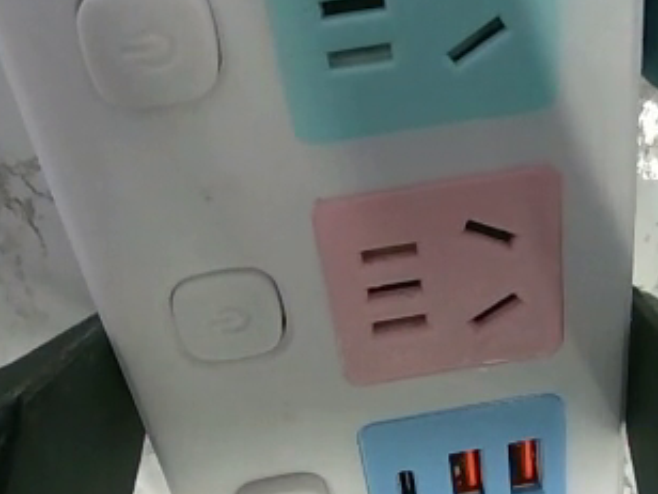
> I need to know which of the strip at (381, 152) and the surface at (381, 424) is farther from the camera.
surface at (381, 424)
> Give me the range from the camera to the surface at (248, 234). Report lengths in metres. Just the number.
0.11
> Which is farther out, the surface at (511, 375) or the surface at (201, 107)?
surface at (511, 375)
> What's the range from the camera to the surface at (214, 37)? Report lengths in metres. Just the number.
0.10
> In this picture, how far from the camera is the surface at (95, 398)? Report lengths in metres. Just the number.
0.12
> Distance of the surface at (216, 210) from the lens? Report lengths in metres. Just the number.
0.11
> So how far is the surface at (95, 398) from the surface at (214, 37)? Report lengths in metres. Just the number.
0.06
